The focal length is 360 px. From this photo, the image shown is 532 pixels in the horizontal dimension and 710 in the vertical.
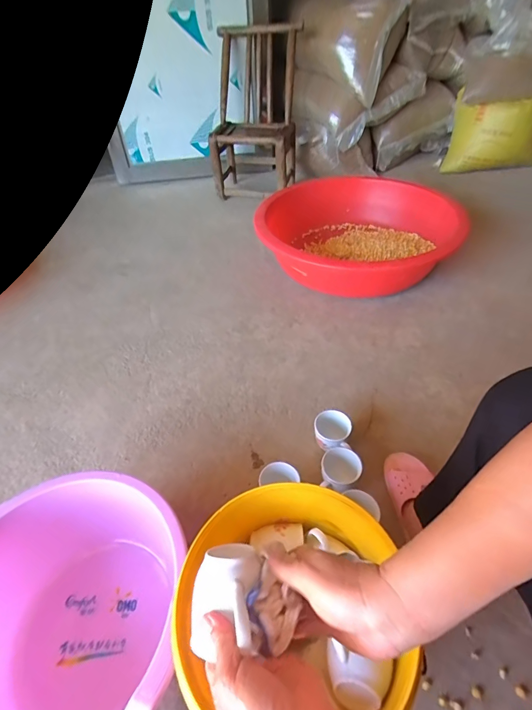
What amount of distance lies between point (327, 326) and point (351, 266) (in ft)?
0.598

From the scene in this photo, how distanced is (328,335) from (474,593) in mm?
824

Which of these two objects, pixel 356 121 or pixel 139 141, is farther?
pixel 139 141

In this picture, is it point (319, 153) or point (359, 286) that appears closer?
point (359, 286)

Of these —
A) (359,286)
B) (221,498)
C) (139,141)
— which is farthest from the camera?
(139,141)

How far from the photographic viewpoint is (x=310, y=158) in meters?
1.745

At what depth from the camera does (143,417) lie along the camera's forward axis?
88.9 centimetres

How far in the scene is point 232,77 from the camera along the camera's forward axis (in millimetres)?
1595

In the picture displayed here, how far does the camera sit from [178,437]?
2.784ft

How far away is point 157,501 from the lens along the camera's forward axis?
570 mm

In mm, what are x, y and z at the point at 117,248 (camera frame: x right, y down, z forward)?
(-598, -430, 1469)

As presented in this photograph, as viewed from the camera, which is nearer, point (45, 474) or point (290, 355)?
point (45, 474)

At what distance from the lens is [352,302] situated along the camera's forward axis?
1154 millimetres

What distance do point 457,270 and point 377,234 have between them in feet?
1.209

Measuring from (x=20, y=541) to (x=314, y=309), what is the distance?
90.1 centimetres

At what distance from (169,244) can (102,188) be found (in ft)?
2.071

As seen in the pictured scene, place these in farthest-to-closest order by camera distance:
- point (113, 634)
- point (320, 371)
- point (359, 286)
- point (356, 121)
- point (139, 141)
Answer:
1. point (139, 141)
2. point (356, 121)
3. point (359, 286)
4. point (320, 371)
5. point (113, 634)

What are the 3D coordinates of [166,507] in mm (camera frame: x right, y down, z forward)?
(-153, 234, 560)

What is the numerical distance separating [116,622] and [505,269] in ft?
4.620

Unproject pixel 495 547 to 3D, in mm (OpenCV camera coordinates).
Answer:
(160, 135, 254)

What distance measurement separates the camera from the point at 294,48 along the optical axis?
4.616 ft

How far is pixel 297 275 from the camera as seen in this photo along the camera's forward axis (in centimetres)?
118.6

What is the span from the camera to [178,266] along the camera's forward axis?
140.9 centimetres
